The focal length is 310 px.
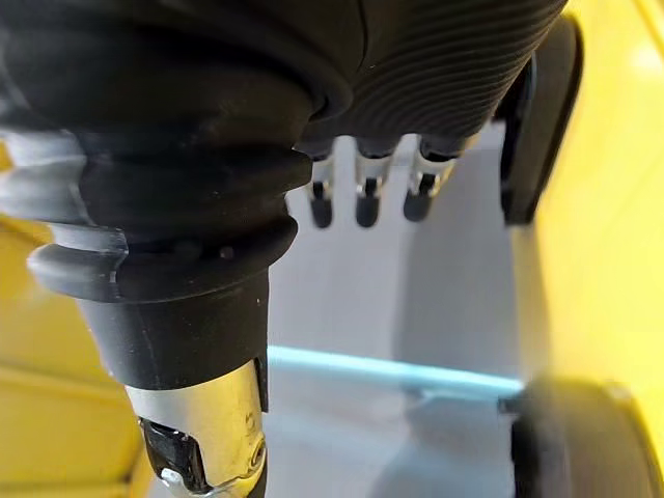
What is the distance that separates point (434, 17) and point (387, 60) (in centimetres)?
1.1

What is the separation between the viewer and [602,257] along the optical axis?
21.2cm

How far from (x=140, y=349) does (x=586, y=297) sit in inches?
10.85

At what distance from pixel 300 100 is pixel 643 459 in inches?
8.82

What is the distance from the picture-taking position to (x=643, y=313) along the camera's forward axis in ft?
0.547

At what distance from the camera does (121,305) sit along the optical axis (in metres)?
0.064

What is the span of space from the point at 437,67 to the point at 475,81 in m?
0.012

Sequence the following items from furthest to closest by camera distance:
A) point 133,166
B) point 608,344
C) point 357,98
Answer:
point 608,344, point 357,98, point 133,166

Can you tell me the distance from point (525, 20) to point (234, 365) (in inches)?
3.97

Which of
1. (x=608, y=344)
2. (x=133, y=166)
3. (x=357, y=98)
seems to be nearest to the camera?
(x=133, y=166)

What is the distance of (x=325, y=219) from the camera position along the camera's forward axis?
193 millimetres

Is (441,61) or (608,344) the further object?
(608,344)

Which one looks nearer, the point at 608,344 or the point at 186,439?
the point at 186,439

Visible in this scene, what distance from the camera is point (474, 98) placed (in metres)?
0.079

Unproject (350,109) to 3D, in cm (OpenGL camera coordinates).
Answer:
(0.7, 3.8, -7.8)

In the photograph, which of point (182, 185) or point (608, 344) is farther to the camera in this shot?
point (608, 344)

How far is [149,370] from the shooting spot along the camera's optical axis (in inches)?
2.86

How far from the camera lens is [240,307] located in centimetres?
7.3

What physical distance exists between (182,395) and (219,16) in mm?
79

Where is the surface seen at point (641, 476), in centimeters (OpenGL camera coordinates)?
(15.5, -10.5, -14.6)

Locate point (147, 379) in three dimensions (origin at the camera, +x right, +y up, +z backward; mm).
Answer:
(-41, -28, -74)

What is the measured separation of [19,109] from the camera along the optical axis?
4.3 cm

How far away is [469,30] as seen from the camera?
62 mm
